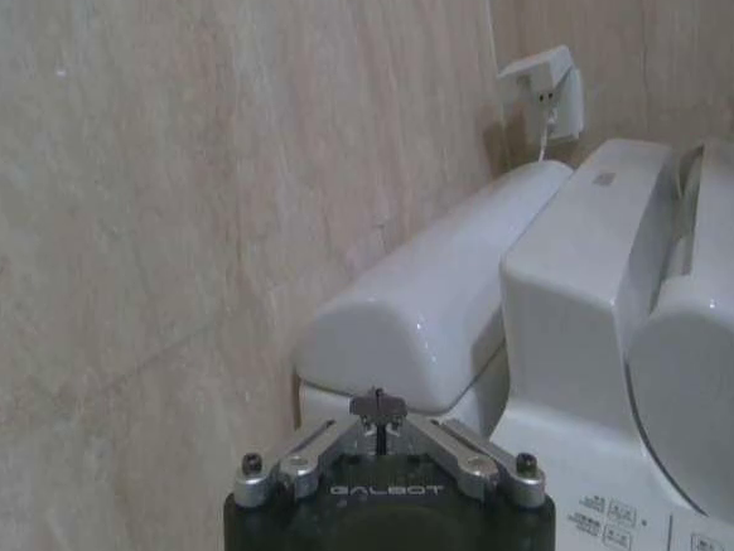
Is the camera more than 30 cm away from the point at (413, 144)? Yes or no?
yes
distance from camera to the point at (226, 281) (cm)?
31.5 cm
Which has the larger distance to the camera, the point at (310, 245) or the point at (486, 414)?
the point at (310, 245)
How far away from the viewer does the point at (250, 85) sit (cm)?
35.2 cm
what depth is the point at (609, 238) at
[cm]
27.2 cm
